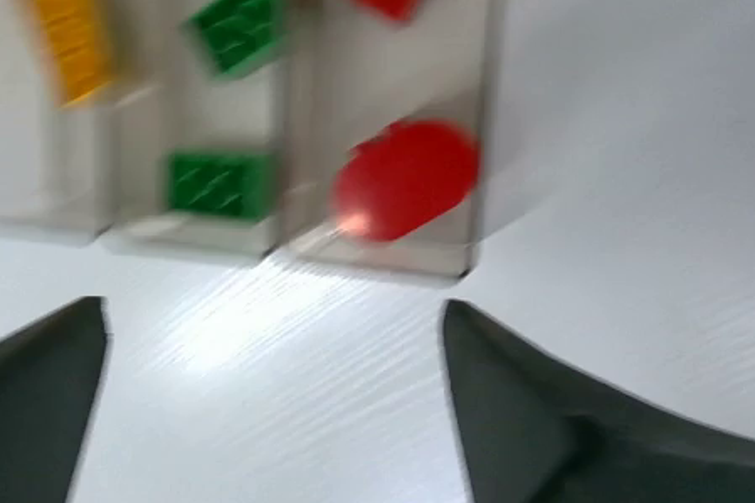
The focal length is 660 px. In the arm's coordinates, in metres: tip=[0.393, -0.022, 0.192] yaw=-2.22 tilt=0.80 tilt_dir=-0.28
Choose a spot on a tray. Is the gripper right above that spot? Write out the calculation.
Tray: at (15, 153)
Going straight down, the gripper lands at: (399, 234)
Error right in the image ≈ -0.225 m
Error up in the image ≈ 0.032 m
Image right, in the arm's axes = (cos(yaw), sin(yaw)) = (cos(-2.22), sin(-2.22)) = (-0.605, -0.797)
Image up, in the arm's axes = (-sin(yaw), cos(yaw)) = (0.797, -0.605)
Move = error right × image right + error up × image up = -0.225 × (-0.605, -0.797) + 0.032 × (0.797, -0.605) = (0.162, 0.160) m
Goal = tip + move = (0.393, -0.022) + (0.162, 0.160) = (0.555, 0.138) m
Distance to move = √(0.162² + 0.160²) = 0.228 m
Lined up (within 0.02 m)? 0.228 ≥ 0.02, so no
